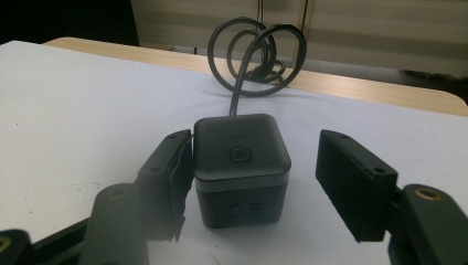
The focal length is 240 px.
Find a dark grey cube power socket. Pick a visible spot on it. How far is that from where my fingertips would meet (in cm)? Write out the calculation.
Where the fingertips would meet: at (252, 146), depth ≈ 11.2 cm
Dark grey cube power socket: at (241, 157), depth ≈ 14.7 cm
Forward = object depth - fingertip depth = 14.7 - 11.2 = 3.5 cm
Right of the fingertips ≈ -0.4 cm
Down from the fingertips ≈ 0.9 cm
Straight-line distance = √(forward² + right² + down²) = √(3.5² + (-0.4)² + 0.9²) = 3.6 cm
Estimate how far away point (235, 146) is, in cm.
15.4
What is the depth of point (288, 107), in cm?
28.6
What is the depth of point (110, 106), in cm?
29.6
